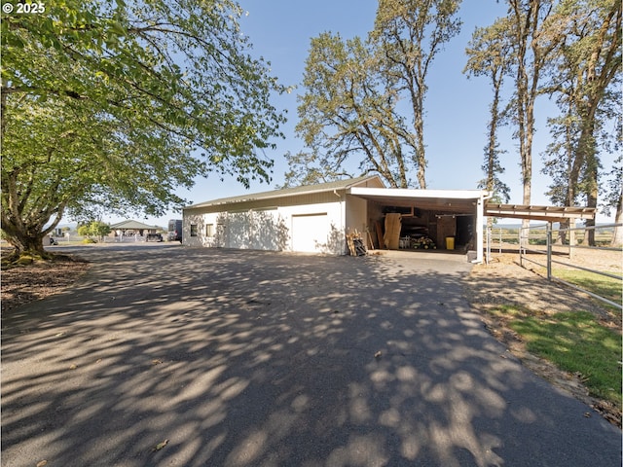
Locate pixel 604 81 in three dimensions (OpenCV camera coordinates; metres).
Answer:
(17.44, -9.08, 15.04)

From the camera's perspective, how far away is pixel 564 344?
10.0 feet

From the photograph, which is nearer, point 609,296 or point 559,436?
point 559,436

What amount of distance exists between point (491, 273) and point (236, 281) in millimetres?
7470

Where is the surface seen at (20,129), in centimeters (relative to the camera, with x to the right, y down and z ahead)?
(-685, -245, 595)

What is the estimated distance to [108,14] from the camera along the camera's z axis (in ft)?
13.4

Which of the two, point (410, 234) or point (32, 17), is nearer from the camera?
point (32, 17)

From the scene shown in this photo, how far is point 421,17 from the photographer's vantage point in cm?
1780

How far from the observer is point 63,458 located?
1.56 metres

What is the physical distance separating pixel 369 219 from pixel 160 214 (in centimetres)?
1136

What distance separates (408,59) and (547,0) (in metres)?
7.95

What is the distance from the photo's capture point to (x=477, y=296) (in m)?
5.22

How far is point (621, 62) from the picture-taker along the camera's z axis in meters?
14.1

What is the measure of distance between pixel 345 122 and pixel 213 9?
638 inches

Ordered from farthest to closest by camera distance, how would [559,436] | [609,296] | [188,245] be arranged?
1. [188,245]
2. [609,296]
3. [559,436]

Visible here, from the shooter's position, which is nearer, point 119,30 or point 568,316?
point 119,30

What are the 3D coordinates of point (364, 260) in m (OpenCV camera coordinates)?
(2.26, 1.14, 10.75)

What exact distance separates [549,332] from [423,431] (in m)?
2.91

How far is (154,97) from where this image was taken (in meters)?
4.27

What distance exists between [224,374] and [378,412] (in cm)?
146

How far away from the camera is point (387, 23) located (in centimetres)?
1795

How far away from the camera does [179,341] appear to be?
3.18m

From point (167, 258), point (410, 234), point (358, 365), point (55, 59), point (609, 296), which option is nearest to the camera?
point (358, 365)
